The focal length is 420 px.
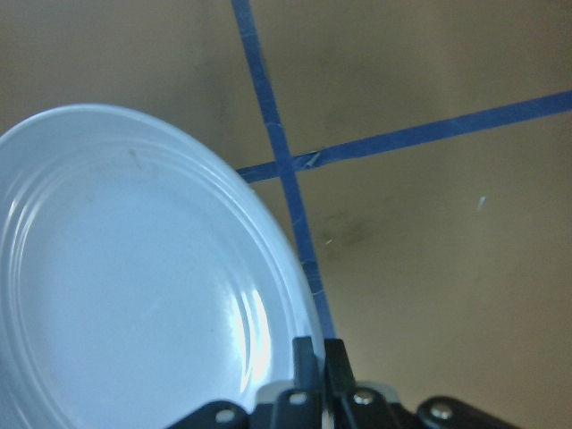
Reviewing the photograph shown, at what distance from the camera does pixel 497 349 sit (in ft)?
0.82

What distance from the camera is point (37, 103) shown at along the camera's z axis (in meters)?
0.27

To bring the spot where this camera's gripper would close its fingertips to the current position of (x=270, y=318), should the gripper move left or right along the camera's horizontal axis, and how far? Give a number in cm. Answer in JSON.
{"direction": "left", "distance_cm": 1.9}

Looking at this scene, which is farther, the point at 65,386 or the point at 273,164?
the point at 273,164

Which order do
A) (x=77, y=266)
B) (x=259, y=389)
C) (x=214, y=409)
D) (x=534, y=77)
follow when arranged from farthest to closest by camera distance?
(x=534, y=77)
(x=77, y=266)
(x=259, y=389)
(x=214, y=409)

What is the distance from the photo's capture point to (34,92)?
27.3 cm

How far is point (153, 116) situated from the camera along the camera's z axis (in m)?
0.26

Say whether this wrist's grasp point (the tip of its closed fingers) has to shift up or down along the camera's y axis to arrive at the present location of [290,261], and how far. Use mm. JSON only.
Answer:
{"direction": "up", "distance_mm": 40}

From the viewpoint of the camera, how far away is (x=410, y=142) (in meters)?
0.23

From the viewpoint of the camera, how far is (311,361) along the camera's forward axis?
13.8 cm

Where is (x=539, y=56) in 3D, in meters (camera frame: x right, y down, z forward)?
(0.129, -0.081, 0.210)

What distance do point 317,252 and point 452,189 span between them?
0.286 ft

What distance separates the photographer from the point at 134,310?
0.595 feet

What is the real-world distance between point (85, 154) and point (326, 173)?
154mm

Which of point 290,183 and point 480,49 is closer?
point 480,49

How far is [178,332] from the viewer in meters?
0.18

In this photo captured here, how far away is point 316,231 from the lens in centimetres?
25.7

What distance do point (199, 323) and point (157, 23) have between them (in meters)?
0.18

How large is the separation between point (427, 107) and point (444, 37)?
3.6 cm

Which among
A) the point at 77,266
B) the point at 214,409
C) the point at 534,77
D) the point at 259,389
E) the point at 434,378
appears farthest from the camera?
the point at 434,378

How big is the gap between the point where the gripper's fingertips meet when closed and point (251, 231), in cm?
5.8

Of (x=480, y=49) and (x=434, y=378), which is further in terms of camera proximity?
(x=434, y=378)

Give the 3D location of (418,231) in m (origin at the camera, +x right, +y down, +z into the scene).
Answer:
(0.077, 0.009, 0.242)

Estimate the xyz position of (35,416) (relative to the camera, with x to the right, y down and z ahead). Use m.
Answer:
(-0.126, 0.100, 0.207)

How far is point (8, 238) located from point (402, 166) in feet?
0.68

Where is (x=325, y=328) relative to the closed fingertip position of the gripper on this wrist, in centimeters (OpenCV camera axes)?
(1.3, 1.6, 11.2)

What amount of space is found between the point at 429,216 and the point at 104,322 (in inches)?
7.05
